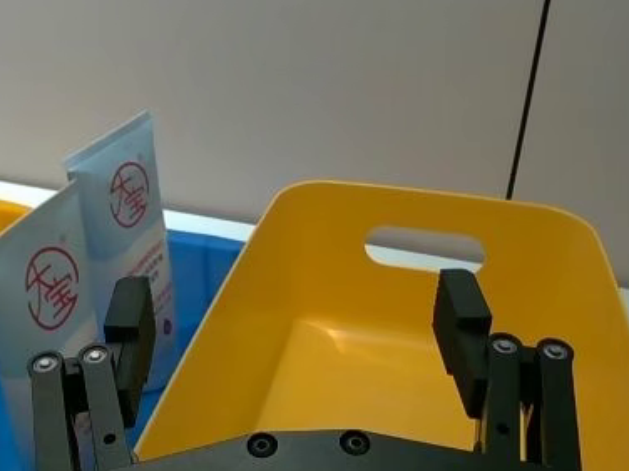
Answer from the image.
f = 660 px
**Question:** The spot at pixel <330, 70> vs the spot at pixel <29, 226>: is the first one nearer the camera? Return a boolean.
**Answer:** False

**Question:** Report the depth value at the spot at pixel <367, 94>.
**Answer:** 55.5 cm

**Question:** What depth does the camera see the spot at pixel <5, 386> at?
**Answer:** 30.0 cm

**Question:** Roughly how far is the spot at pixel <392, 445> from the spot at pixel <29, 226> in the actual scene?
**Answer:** 21.9 cm

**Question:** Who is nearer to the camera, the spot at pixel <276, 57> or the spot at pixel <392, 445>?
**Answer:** The spot at pixel <392, 445>

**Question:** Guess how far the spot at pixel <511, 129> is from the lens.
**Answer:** 53.9 cm

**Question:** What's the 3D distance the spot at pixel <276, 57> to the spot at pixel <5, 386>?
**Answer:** 35.9 cm

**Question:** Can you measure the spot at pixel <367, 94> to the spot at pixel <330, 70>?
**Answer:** 3.7 cm

